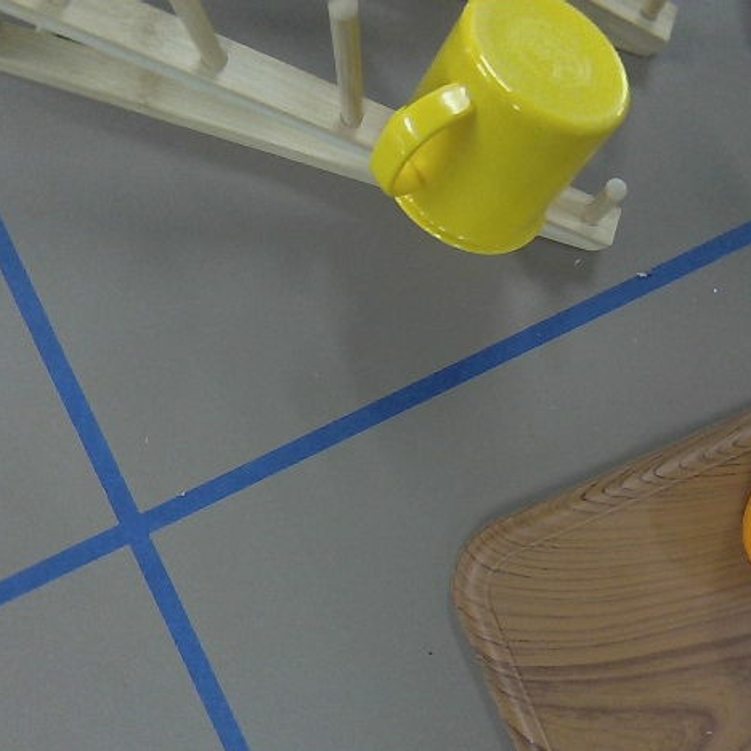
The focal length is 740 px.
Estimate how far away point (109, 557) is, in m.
0.338
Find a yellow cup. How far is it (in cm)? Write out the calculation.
Position in the image: (522, 95)
Opposite edges: (430, 67), (575, 175)
Span in the image = sqrt((575 - 430)**2 + (175 - 67)**2) = 181 px
Real span ~ 6.4 cm
Depth = focal length * real span / span in the image = 740 * 6.4 / 181 = 26.2 cm
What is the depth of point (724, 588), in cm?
33.4
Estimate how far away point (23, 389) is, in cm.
34.1
